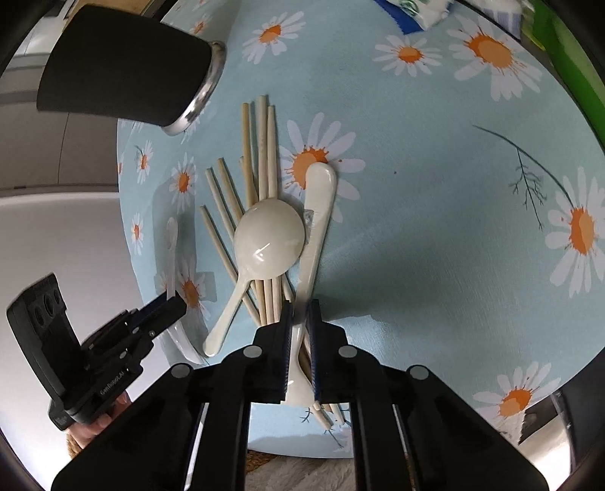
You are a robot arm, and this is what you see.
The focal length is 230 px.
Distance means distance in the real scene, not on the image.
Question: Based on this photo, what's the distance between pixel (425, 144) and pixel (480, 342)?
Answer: around 0.099 m

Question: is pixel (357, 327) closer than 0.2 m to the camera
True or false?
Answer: true

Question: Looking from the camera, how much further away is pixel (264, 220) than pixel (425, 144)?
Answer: around 0.031 m

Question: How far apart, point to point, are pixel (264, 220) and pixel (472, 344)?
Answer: around 0.124 m

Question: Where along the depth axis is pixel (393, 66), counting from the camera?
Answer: around 0.087 m

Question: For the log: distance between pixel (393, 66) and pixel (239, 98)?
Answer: around 0.113 m

